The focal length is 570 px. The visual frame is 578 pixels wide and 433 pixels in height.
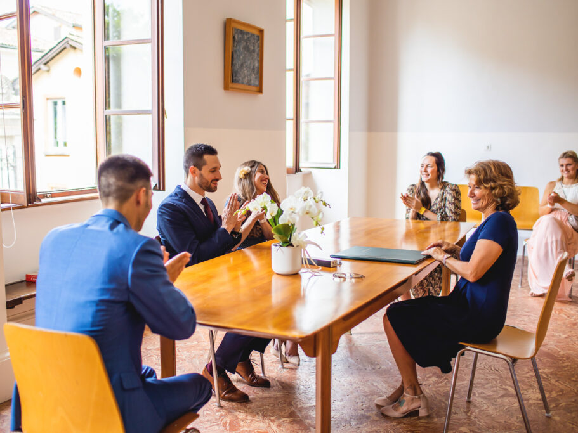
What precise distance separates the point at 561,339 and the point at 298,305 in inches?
99.6

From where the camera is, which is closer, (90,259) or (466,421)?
(90,259)

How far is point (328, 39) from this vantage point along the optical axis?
6660mm

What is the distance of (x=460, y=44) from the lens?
6661 millimetres

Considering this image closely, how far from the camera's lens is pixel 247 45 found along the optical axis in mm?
4712

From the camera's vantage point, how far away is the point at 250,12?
479 centimetres

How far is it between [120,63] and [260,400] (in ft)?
8.33

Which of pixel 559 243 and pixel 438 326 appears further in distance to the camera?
pixel 559 243

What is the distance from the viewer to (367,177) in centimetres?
733

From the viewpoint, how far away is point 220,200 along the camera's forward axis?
4.63 m

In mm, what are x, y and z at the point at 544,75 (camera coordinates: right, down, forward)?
(2817, -1556, 6332)

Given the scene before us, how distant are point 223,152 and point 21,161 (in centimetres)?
156

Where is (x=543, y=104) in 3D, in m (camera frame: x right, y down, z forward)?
(2.82, -1.24, 6.36)

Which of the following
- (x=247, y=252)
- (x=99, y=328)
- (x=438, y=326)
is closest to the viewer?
(x=99, y=328)

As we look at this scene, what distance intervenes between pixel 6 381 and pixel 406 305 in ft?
6.56

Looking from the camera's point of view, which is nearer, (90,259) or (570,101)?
(90,259)

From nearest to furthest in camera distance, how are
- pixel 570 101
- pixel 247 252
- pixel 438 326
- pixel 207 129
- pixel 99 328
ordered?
pixel 99 328
pixel 438 326
pixel 247 252
pixel 207 129
pixel 570 101

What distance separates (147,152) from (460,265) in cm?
240

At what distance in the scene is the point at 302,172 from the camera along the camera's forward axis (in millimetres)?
6623

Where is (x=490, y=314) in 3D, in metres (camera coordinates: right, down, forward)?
(0.87, 0.42, 2.46)

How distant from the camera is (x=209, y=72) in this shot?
433cm

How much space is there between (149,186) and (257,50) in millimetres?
3512

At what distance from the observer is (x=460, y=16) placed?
663cm
